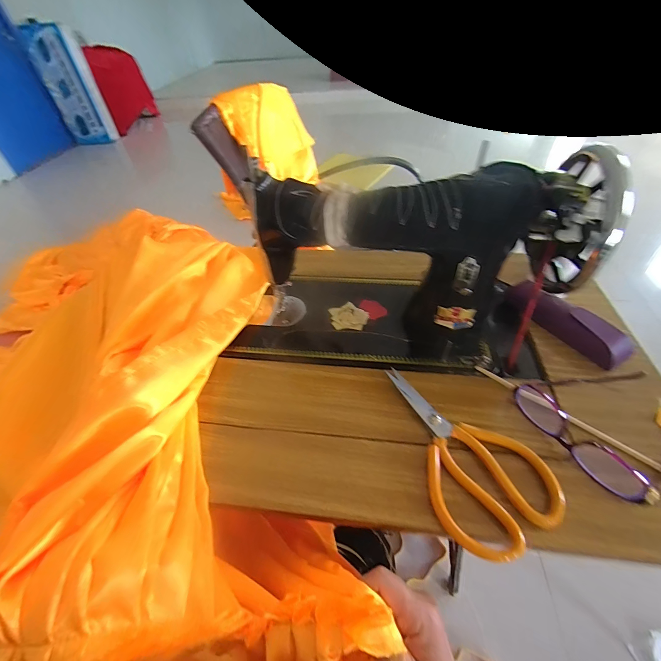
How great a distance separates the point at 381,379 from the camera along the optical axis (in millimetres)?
374

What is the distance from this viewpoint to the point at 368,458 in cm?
31.4

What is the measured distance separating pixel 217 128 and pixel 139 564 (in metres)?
0.965

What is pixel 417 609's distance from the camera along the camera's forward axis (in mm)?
225

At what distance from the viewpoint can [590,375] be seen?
360 mm

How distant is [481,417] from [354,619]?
21.8 cm

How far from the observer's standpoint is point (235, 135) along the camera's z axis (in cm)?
90.0

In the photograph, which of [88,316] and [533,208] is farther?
[88,316]

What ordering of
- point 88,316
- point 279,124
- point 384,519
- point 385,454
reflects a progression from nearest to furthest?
point 384,519, point 385,454, point 88,316, point 279,124

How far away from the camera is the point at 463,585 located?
0.774 m

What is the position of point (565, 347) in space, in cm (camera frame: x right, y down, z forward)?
(29.3, 2.2, 39.5)

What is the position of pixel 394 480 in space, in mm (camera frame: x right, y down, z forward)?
(61, 142, 298)

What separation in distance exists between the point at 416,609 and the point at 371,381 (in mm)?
204

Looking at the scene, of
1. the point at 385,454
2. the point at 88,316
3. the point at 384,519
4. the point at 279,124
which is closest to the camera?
the point at 384,519

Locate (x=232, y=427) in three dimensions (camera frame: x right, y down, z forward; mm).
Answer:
(-107, 106, 345)

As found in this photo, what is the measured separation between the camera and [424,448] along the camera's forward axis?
12.34 inches

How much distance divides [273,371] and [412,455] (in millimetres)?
189

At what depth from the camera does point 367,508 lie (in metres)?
0.285

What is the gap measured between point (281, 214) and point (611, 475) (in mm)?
398

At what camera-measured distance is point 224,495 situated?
0.296 metres

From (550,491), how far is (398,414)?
0.145m

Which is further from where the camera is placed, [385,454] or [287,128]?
[287,128]
